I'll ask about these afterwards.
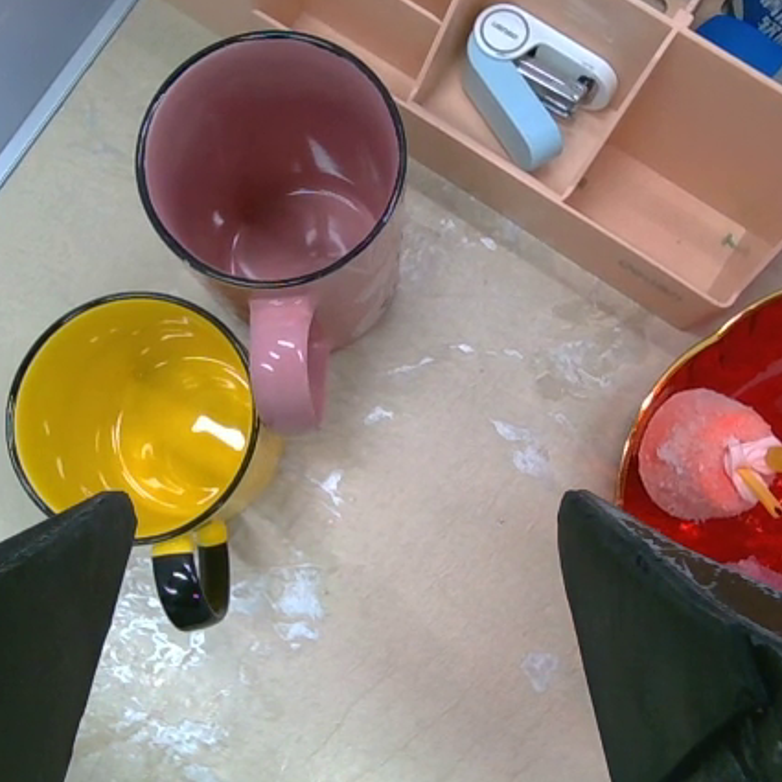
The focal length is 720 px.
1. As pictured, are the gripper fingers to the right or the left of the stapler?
Left.
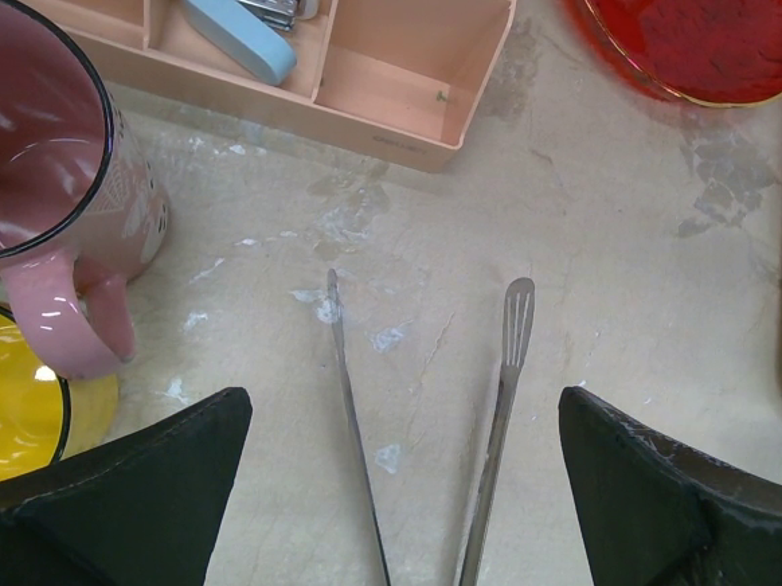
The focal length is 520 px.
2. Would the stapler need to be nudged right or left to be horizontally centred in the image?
Right.
